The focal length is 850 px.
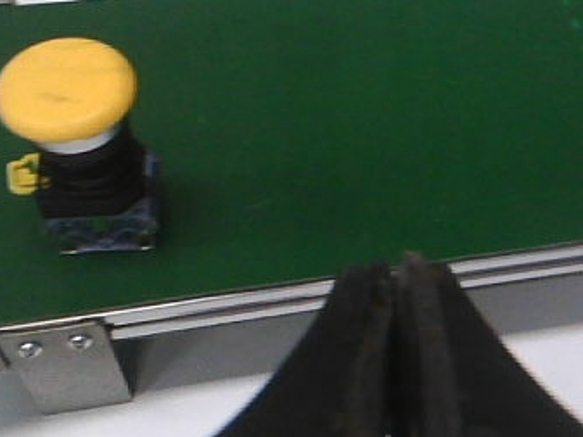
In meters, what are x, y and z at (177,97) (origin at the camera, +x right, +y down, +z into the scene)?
(-0.045, -0.049, 0.344)

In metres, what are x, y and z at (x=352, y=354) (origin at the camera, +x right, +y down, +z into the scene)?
(0.007, 0.014, 0.093)

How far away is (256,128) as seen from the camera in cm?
33.5

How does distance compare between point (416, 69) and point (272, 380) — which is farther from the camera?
point (416, 69)

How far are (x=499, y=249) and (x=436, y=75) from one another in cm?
8.6

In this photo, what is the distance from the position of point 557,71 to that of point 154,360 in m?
0.205

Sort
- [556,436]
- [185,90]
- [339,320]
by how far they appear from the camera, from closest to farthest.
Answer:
[556,436] → [339,320] → [185,90]

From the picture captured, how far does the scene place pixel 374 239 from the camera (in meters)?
0.306

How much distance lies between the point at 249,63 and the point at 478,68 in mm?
96

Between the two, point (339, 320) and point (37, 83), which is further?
point (37, 83)

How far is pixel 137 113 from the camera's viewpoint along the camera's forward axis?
0.340m

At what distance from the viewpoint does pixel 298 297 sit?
0.993 feet

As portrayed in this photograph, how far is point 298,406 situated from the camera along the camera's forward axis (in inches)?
3.24

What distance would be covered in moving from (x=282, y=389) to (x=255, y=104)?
26.3 centimetres

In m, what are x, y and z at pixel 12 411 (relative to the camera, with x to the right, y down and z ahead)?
(-0.105, 0.072, 0.351)

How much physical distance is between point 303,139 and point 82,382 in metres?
0.120

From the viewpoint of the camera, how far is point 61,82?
256mm

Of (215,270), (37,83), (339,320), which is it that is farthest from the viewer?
(215,270)

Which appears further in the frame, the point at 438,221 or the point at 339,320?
the point at 438,221

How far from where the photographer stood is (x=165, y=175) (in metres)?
0.323

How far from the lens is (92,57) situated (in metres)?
0.261

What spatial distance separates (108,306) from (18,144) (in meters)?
0.080

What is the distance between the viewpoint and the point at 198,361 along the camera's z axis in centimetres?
35.9
